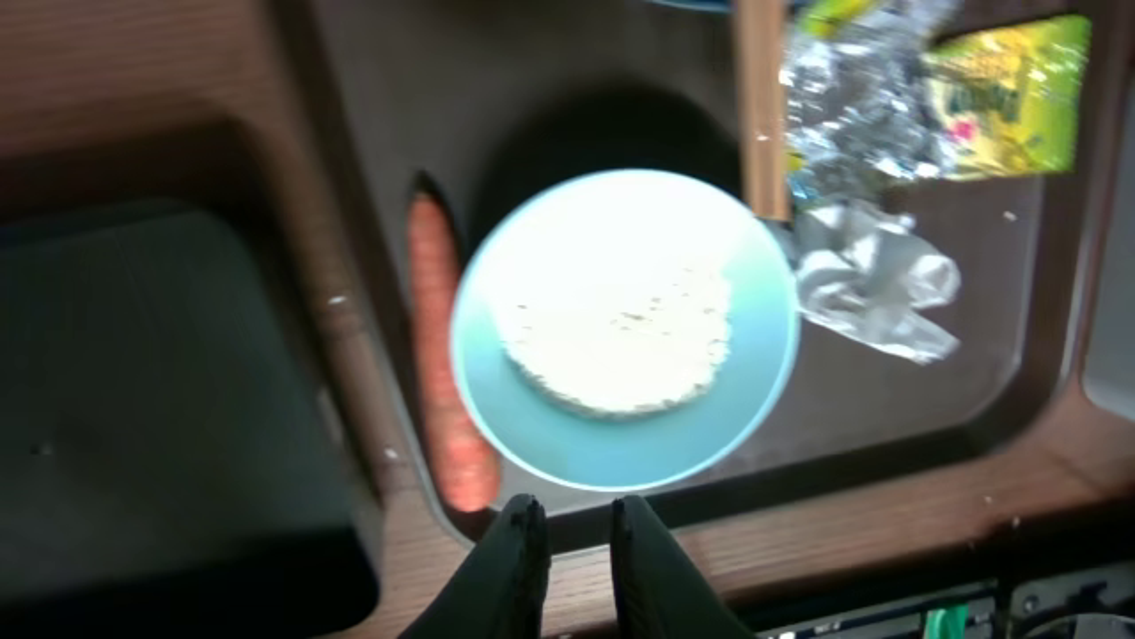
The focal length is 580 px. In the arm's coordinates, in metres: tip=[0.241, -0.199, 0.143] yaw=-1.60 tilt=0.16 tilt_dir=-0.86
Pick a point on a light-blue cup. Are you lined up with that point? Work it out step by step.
Light-blue cup: pixel (632, 205)
Going straight down, the gripper lands at: (526, 282)
Error right in the picture ~ 0.040 m
Error up in the picture ~ 0.031 m
Picture right, in the arm's axes = (cos(yaw), sin(yaw)) = (cos(-1.60), sin(-1.60)) = (-0.029, -1.000)
Picture up, in the arm's axes = (-sin(yaw), cos(yaw)) = (1.000, -0.029)
Move = error right * picture right + error up * picture up = 0.040 * (-0.029, -1.000) + 0.031 * (1.000, -0.029) = (0.030, -0.041) m
New position = tip + move = (0.241, -0.199) + (0.030, -0.041) = (0.271, -0.240) m
Length of the move = sqrt(0.030**2 + (-0.041)**2) = 0.051 m
Lined up (within 0.02 m)? 0.051 >= 0.02, so no
